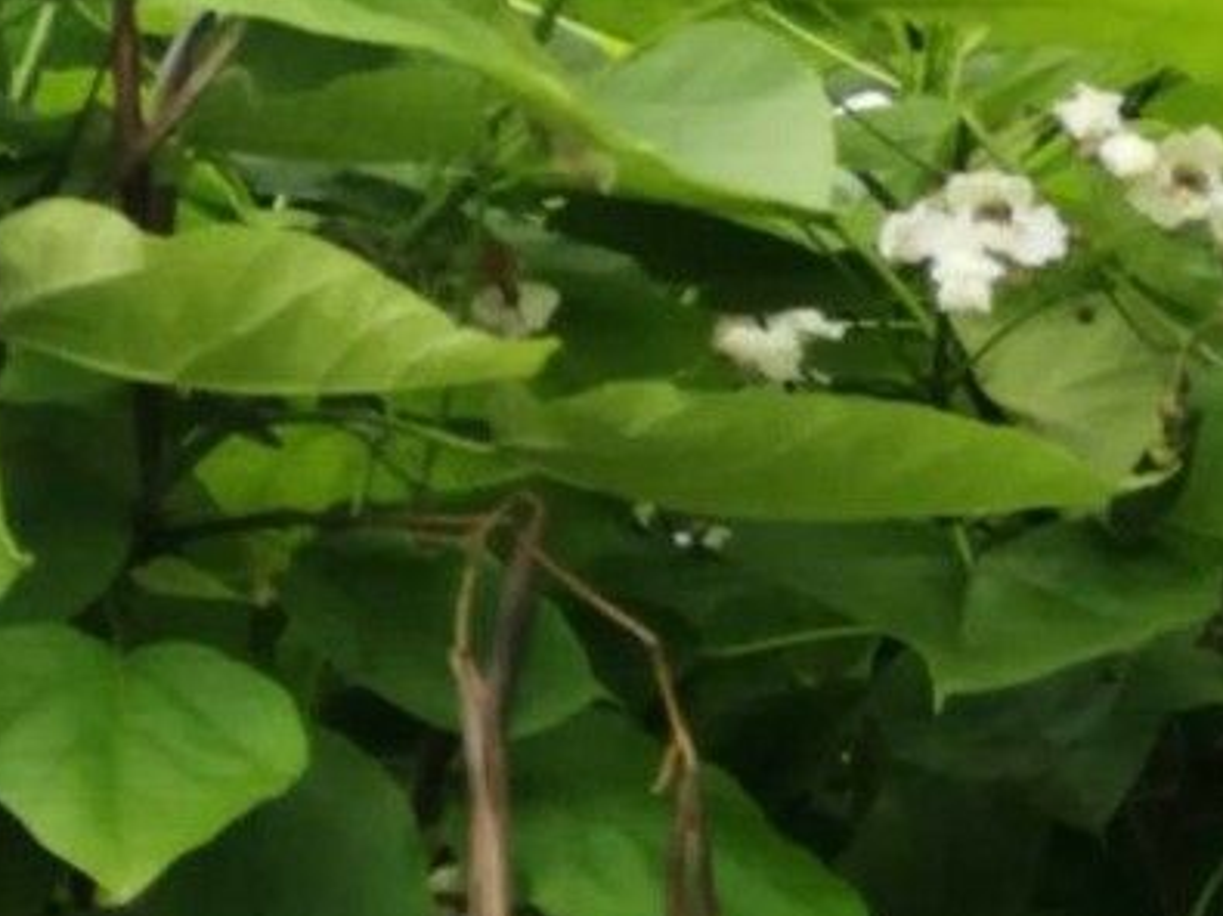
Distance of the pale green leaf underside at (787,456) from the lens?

248 cm

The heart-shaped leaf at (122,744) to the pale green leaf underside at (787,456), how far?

28 cm

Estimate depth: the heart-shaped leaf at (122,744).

245 cm

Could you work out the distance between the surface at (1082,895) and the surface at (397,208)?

44 cm

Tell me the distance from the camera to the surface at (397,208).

280 cm

